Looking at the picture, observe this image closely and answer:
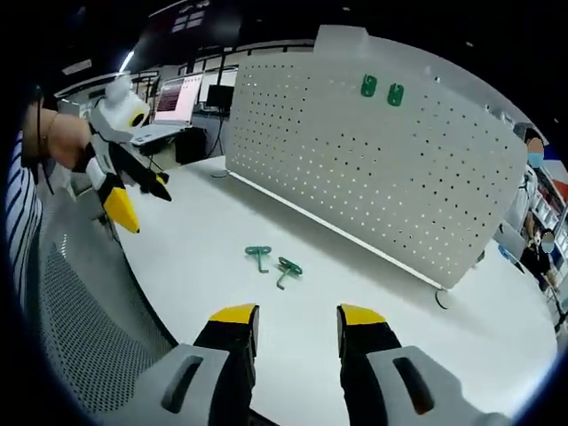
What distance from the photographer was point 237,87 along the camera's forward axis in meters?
0.417

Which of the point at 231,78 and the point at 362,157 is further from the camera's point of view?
the point at 231,78

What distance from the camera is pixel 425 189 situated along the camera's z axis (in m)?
0.277

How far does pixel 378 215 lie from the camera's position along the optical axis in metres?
0.349

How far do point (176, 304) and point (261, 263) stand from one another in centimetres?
15.1

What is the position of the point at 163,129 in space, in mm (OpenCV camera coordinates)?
(-545, -367, 570)

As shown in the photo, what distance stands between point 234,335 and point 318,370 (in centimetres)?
17.7

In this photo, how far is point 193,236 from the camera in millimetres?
311

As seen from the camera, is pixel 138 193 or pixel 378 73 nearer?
pixel 378 73

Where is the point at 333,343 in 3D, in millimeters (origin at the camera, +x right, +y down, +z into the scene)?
(50, 168, 204)

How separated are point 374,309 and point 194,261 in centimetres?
30.2

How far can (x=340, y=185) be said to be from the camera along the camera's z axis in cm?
37.5

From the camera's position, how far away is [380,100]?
26.1 cm

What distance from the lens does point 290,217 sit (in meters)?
0.428

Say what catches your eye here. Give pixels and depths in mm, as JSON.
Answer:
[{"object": "white table", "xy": [355, 293], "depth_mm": 284}, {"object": "upright pegboard", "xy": [372, 169], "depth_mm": 323}]

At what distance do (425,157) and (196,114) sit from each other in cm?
311.2

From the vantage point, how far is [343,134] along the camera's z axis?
12.88 inches

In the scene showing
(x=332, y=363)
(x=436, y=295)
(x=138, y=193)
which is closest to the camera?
(x=332, y=363)
